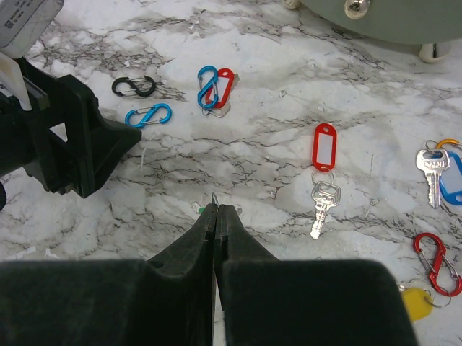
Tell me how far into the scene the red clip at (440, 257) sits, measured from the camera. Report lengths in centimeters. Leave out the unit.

22.9

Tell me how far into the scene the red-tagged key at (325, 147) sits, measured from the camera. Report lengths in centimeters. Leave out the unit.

26.7

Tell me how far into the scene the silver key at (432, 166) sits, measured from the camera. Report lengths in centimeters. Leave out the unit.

25.0

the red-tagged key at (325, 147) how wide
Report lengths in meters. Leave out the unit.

0.022

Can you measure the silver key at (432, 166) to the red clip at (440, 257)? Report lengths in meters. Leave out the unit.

0.079

